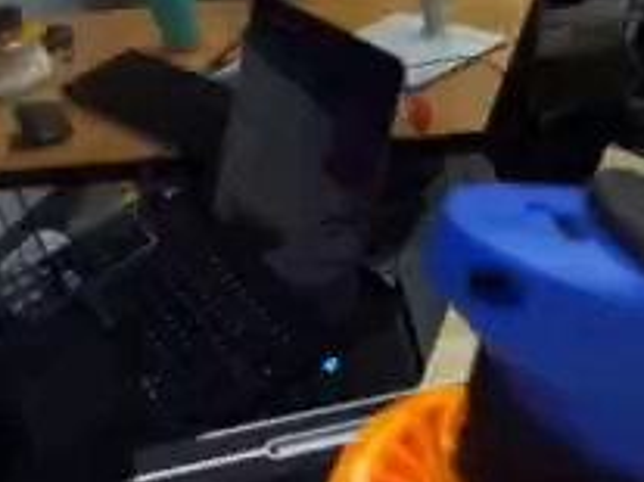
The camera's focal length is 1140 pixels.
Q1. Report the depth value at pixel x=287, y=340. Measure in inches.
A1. around 33.8in

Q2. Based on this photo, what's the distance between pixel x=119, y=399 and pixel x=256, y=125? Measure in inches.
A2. around 10.3in

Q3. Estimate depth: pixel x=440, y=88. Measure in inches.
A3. around 60.9in

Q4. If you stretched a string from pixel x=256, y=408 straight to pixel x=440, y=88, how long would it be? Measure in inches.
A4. around 32.0in

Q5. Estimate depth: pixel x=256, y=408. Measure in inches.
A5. around 32.6in

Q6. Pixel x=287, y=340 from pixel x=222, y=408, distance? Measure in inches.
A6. around 2.7in

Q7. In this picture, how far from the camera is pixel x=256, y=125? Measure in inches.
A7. around 39.8in

